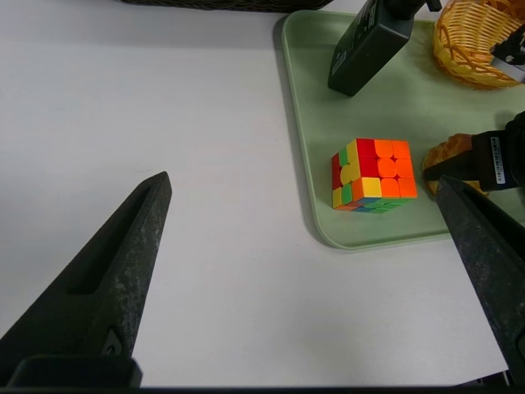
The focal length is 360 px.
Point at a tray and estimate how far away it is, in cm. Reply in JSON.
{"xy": [414, 106], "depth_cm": 41.8}
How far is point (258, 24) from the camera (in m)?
0.392
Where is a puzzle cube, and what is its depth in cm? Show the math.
Pixel: (372, 166)
Endpoints: (332, 175), (413, 175)
Apparent size = 413 - 332 = 81 px
Actual size ≈ 7.4 cm
Distance = focal length × actual size / apparent size = 360 × 7.4 / 81 = 32.9 cm
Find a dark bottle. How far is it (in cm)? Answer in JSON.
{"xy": [377, 34], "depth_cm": 30.5}
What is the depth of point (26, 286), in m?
0.270
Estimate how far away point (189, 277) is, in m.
0.303
